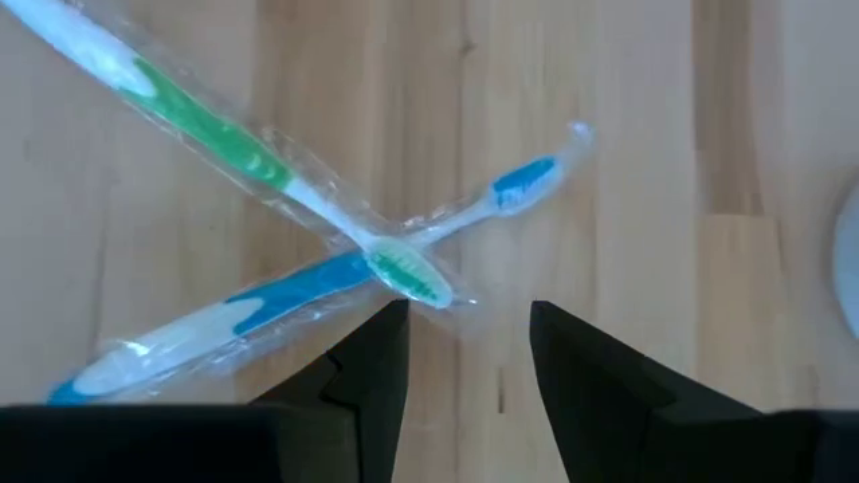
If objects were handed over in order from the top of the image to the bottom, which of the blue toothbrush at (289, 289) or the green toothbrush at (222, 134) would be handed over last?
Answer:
the blue toothbrush
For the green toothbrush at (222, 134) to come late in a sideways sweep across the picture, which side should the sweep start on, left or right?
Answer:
right
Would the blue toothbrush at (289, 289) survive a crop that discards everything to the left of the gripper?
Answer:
no
